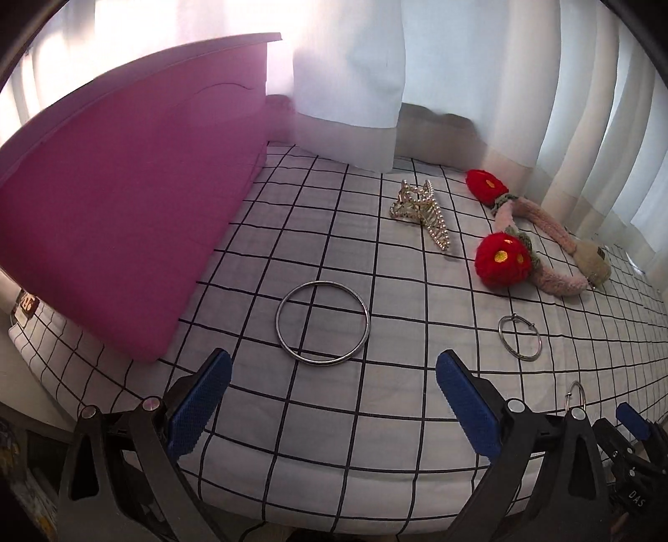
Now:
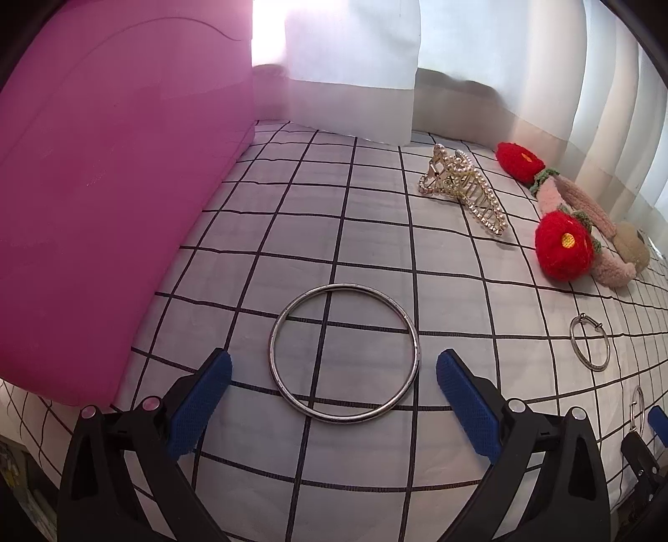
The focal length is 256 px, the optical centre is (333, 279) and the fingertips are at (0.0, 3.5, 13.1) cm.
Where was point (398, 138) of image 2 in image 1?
[381, 166]
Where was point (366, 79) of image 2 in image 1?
[356, 119]
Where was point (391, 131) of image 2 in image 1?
[376, 161]
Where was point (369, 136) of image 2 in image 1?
[358, 164]
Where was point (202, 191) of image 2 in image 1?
[228, 208]
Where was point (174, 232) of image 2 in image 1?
[210, 239]
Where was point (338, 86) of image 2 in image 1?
[334, 123]
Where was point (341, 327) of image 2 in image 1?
[321, 308]
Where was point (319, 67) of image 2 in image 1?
[319, 106]
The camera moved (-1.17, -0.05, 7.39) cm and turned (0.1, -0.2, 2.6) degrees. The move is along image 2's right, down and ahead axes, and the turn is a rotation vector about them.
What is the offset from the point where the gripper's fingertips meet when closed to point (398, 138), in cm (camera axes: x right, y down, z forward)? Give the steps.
Same point in image 1: (381, 166)
Lens distortion: too large to triangulate
Depth by eye ≈ 23.6 cm
Right of the camera ≈ 6.8 cm
Down from the camera ≈ -15.0 cm
Offset = (right, down, depth) − fingertips = (6.8, -15.0, 23.6) − (0.0, 3.5, 13.1) = (6.8, -18.5, 10.5) cm
Between the fingers? no
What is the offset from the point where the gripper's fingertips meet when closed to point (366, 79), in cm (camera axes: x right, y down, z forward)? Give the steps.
Same point in image 1: (356, 119)
Lens distortion: too large to triangulate
Depth by eye ≈ 18.5 cm
Right of the camera ≈ 3.1 cm
Down from the camera ≈ -18.9 cm
Offset = (right, down, depth) − fingertips = (3.1, -18.9, 18.5) − (0.0, 3.5, 13.1) = (3.1, -22.4, 5.4) cm
Between the fingers? no
